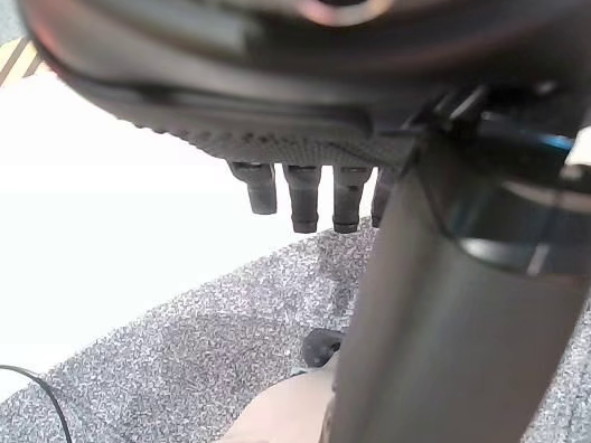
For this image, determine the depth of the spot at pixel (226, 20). 4.9 centimeters
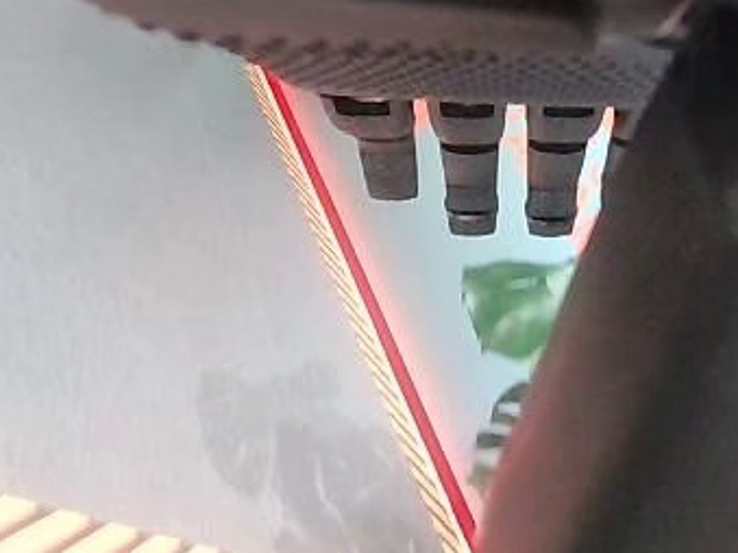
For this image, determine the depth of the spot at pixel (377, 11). 6.7 centimeters
